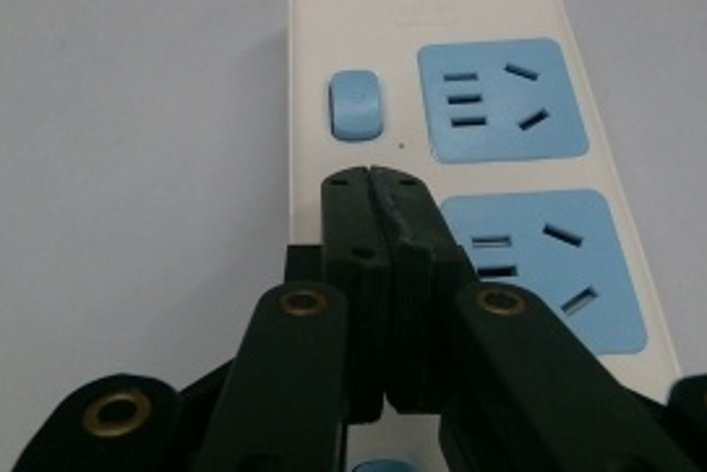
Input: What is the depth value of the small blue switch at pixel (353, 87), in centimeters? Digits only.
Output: 13.0
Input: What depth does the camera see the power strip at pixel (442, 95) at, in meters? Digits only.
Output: 0.131
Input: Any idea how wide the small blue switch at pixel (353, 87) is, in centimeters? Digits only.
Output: 1.2
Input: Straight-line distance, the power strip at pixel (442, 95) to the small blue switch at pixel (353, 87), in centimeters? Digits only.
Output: 2.1
